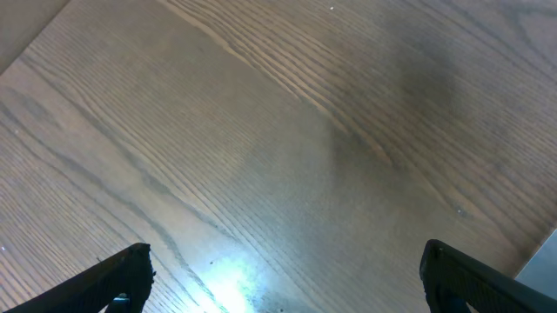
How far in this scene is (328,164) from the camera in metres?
0.342

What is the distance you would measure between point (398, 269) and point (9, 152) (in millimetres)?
528

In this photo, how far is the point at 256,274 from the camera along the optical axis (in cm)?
32.7

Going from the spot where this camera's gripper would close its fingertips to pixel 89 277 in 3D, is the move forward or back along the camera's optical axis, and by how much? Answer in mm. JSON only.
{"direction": "back", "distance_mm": 27}

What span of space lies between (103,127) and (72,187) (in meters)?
0.088

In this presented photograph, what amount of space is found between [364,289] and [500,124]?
0.825 ft

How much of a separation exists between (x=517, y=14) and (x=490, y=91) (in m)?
0.110

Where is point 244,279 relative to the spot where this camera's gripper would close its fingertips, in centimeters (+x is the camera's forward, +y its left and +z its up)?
(23.2, 4.0, -10.8)

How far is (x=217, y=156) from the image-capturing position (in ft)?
1.171

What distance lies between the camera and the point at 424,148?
1.100ft

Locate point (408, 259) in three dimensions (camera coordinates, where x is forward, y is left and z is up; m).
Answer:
(0.315, -0.143, -0.115)

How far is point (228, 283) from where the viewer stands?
0.328 metres

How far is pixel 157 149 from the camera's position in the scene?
36.6 centimetres

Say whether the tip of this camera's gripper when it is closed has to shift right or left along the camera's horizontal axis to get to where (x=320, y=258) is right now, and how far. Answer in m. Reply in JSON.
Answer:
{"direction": "right", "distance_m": 0.047}

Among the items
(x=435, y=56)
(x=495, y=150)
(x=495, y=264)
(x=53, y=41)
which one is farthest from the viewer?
(x=53, y=41)

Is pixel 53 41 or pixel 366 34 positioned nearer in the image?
pixel 366 34

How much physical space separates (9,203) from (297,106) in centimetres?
40.3

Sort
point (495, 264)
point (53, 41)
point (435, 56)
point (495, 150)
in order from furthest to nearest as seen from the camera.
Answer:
point (53, 41)
point (435, 56)
point (495, 150)
point (495, 264)

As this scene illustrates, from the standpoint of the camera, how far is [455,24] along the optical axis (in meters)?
0.358

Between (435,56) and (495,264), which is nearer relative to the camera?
(495,264)

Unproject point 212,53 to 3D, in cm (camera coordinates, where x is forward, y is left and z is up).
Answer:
(38.4, 9.2, 14.1)

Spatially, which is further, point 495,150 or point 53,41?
point 53,41

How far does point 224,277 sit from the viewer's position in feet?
1.081

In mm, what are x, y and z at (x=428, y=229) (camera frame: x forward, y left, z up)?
(319, -168, -83)

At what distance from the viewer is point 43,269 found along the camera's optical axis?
352 millimetres

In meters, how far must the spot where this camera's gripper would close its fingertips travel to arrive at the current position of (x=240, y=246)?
0.254

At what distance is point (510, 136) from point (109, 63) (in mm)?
528
